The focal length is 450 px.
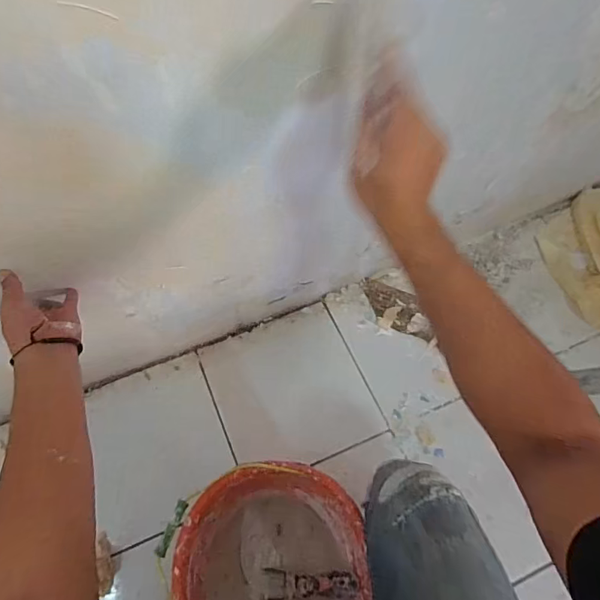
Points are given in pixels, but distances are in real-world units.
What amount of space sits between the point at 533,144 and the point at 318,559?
0.754m

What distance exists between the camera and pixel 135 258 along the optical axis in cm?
56.1

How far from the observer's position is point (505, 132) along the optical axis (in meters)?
0.700

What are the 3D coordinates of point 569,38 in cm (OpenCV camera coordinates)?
(32.4, -32.1, 57.1)

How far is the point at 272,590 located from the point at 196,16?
77.3cm

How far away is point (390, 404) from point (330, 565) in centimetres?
29.2

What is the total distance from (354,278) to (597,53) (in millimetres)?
516

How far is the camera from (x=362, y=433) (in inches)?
32.74

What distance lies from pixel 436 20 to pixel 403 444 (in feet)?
2.186

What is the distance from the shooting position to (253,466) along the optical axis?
64.0cm

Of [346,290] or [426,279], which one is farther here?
[346,290]

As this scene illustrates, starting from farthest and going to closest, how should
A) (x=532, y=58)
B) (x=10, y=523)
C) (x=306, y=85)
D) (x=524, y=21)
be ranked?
(x=532, y=58)
(x=524, y=21)
(x=306, y=85)
(x=10, y=523)

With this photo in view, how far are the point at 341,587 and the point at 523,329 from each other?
0.461m

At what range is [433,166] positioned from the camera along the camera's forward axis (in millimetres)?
383

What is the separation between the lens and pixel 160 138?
41.0 centimetres

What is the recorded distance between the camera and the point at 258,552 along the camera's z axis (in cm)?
74.3

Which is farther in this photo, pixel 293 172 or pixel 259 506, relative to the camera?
pixel 259 506

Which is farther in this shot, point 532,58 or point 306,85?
point 532,58

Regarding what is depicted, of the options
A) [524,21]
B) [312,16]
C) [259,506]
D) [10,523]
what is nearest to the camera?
[10,523]

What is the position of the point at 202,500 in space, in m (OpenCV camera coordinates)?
(-0.138, 0.275, 0.620)

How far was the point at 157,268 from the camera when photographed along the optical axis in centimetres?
59.9

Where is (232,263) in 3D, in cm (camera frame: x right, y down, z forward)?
(-10.7, -5.6, 67.6)

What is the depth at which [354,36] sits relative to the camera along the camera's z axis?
41.3 cm
